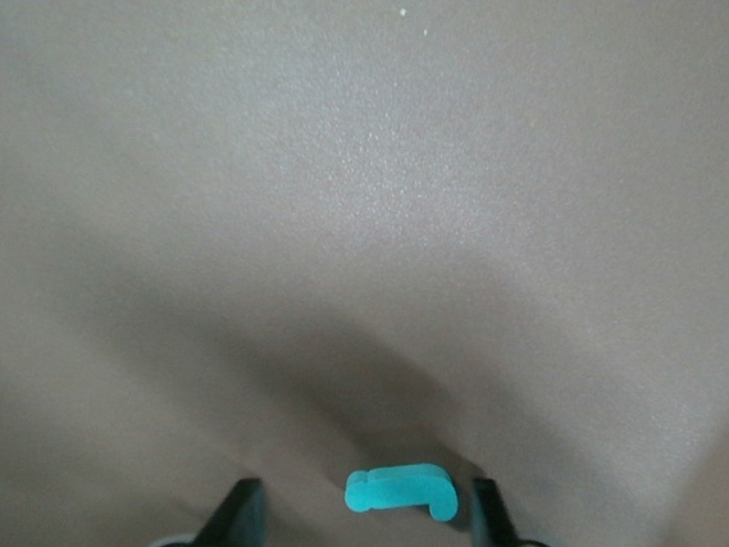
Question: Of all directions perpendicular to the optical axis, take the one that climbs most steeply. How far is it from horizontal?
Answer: 3 deg.

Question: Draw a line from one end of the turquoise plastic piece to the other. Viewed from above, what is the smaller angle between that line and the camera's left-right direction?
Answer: 9 deg.

